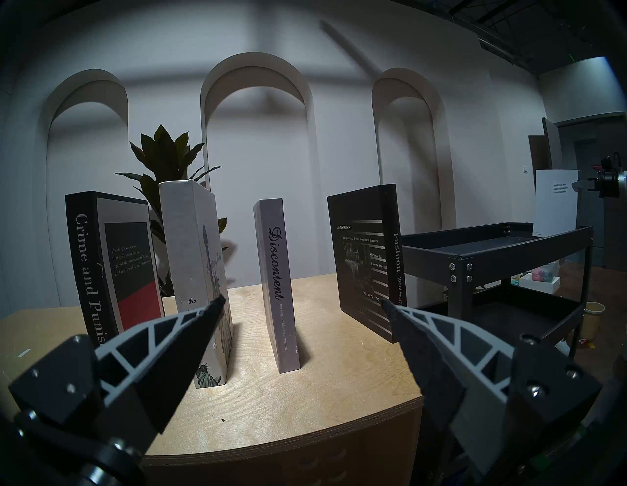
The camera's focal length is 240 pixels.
lens-to-surface at (453, 89) distance: 7 feet.
camera depth of the surface at (244, 232): 6 feet.
more remote of the surface at (325, 88) and the surface at (330, 467): The surface at (325, 88).
closer: the surface at (461, 270) or the surface at (324, 182): The surface at (461, 270).
depth at the surface at (465, 208): 7 feet.
true distance the surface at (453, 89) to the surface at (324, 182): 5 feet.
point-to-point distance the surface at (244, 232)–the surface at (465, 208): 7 feet.
